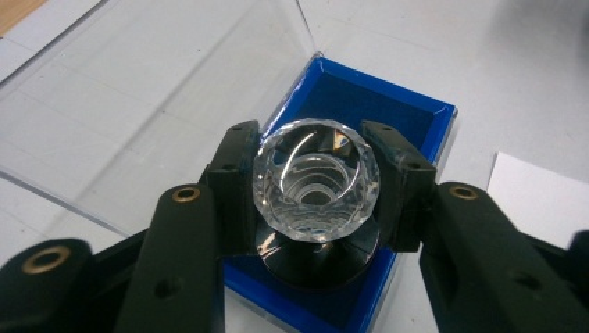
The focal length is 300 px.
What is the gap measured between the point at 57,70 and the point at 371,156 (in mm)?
226

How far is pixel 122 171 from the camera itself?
0.551 feet

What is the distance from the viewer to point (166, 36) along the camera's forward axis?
214 millimetres

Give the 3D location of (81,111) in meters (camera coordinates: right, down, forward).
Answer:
(-0.134, -0.034, 0.188)

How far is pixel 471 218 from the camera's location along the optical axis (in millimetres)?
68

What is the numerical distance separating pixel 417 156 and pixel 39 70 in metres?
0.250

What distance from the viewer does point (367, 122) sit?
0.116 m

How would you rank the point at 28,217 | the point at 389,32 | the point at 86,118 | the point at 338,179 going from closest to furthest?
the point at 338,179 → the point at 28,217 → the point at 86,118 → the point at 389,32

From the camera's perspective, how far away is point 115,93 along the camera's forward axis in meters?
0.193

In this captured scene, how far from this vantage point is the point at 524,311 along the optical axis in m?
0.047

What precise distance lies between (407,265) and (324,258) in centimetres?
5.7

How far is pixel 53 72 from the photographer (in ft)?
0.670

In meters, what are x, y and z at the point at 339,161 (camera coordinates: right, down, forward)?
(0.015, -0.002, 0.098)

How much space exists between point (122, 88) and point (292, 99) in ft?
0.382

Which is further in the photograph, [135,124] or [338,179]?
[135,124]

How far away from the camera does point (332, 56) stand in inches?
7.84

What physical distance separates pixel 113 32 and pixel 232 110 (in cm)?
12.0

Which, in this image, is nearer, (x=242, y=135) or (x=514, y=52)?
(x=242, y=135)

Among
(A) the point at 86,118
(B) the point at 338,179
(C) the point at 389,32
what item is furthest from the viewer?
(C) the point at 389,32

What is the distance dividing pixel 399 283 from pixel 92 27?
0.878ft

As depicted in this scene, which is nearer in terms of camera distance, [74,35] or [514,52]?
[514,52]

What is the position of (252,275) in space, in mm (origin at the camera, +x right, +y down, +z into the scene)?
(-17, 46, 126)

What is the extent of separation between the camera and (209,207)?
7.3 cm
